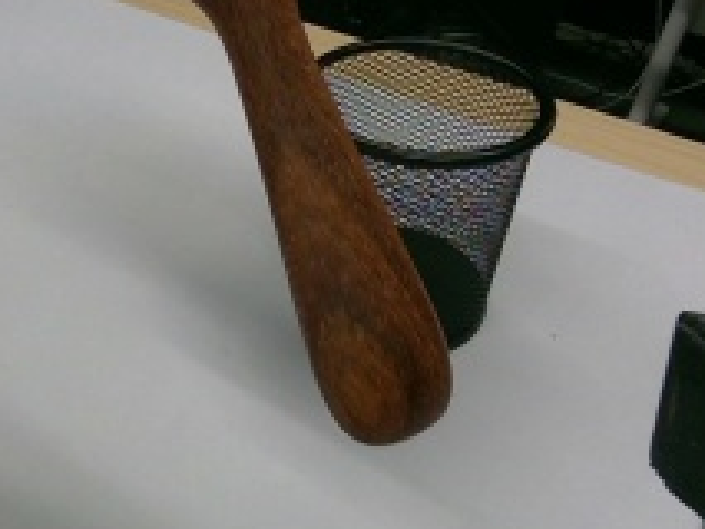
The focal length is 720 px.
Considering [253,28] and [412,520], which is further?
[412,520]

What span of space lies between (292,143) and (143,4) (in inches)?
20.53

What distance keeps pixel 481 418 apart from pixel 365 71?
142mm

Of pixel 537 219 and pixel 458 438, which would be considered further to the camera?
pixel 537 219

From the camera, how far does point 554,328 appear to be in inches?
12.62

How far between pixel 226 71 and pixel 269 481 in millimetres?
317

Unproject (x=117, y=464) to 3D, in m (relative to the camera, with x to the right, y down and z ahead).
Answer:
(-0.083, 0.071, 0.244)

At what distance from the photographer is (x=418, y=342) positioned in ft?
0.50

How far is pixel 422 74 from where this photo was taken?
0.977 feet

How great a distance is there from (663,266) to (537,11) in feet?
4.75

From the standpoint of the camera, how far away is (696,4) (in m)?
1.61

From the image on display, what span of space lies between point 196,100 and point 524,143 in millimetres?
262

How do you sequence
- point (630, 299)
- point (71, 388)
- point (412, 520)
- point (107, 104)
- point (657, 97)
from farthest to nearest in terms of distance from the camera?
point (657, 97) > point (107, 104) > point (630, 299) > point (71, 388) > point (412, 520)

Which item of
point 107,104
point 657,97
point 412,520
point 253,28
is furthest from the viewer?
point 657,97

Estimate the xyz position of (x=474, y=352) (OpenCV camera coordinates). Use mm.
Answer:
(49, 36, 304)

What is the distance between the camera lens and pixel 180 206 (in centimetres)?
36.2

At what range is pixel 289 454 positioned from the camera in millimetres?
257

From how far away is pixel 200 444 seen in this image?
0.26 metres

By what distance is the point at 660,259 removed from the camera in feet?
1.19

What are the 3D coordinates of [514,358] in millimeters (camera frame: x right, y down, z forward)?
(64, 39, 305)

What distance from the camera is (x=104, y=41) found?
50.4 centimetres

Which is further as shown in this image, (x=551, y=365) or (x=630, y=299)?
(x=630, y=299)

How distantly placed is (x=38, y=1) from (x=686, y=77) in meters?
1.75
